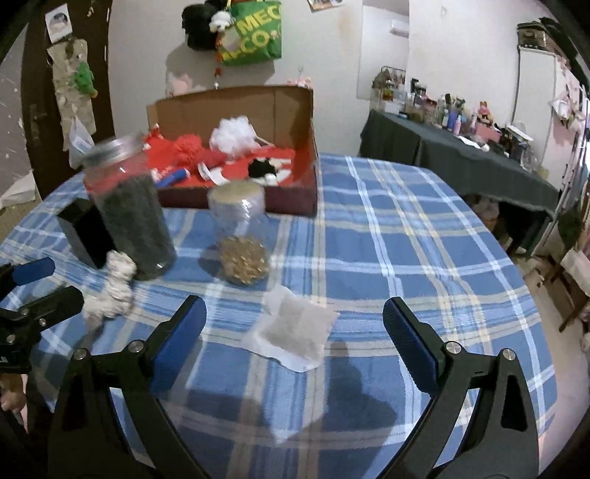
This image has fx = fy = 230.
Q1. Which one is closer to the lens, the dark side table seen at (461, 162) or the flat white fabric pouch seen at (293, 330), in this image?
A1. Looks like the flat white fabric pouch.

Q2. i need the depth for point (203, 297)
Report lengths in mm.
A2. Looks like 171 millimetres.

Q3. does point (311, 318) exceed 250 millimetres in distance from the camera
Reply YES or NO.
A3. NO

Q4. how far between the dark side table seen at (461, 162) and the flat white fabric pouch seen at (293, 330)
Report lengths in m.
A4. Just about 0.874 metres.

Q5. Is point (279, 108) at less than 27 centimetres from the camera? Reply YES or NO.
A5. NO

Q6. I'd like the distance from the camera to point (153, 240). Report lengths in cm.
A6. That's 17.1 centimetres.

